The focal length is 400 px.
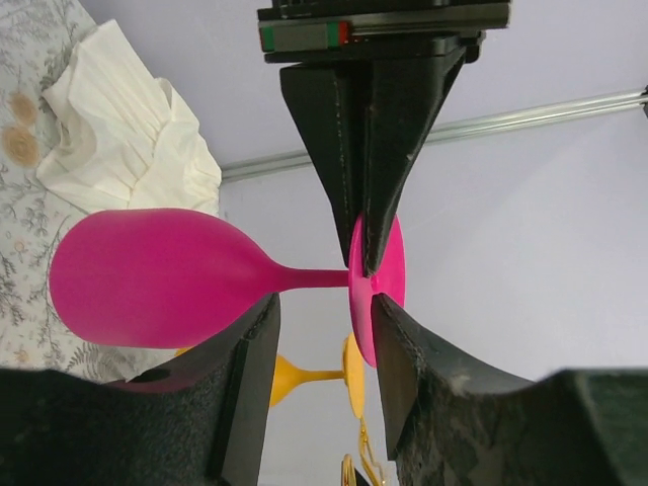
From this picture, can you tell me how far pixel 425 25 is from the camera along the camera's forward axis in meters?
0.12

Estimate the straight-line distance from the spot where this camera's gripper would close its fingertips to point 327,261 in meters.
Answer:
0.67

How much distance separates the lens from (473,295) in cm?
74.5

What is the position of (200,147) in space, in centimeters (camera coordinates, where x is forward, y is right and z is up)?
(65.3, -20.9, 16.6)

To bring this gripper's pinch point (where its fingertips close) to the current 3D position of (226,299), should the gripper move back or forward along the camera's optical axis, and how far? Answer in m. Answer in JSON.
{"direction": "forward", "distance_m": 0.034}

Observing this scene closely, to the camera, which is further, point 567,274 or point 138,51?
point 567,274

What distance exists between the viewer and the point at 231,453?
7.3cm

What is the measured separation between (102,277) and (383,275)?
13.1cm

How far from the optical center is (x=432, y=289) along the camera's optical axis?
761 millimetres

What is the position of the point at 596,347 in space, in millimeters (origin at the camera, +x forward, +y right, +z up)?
(679, 466, -174)

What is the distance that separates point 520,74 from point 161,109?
2.110 ft

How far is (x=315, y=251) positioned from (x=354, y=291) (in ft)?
2.24

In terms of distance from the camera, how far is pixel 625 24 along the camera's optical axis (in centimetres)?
65.9

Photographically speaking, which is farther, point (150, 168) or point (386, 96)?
point (150, 168)

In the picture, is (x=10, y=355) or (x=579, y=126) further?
(x=579, y=126)

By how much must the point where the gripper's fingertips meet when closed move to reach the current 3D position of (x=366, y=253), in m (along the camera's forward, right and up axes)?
(0.003, 0.015, 0.016)

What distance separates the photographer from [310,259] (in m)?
0.82

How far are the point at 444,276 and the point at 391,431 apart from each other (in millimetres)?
702

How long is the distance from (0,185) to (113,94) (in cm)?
18.3

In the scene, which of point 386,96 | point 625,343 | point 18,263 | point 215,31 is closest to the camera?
point 386,96

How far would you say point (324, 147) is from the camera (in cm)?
13.9

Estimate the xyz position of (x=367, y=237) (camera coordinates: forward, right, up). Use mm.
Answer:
(149, 15, 4)

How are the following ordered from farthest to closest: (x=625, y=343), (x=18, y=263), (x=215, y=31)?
(x=625, y=343) → (x=215, y=31) → (x=18, y=263)

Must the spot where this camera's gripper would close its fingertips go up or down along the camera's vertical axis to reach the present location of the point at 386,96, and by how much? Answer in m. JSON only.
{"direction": "up", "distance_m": 0.066}

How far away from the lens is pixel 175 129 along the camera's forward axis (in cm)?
57.0

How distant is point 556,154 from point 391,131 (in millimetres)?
849

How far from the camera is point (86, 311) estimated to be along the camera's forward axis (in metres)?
0.19
